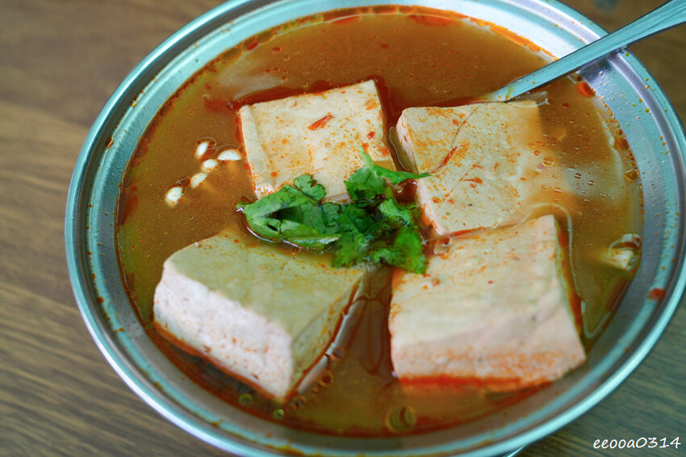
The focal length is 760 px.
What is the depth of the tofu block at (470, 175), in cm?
29.5
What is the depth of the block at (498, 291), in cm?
25.8
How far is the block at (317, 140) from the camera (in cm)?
30.8
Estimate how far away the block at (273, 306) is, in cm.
26.4
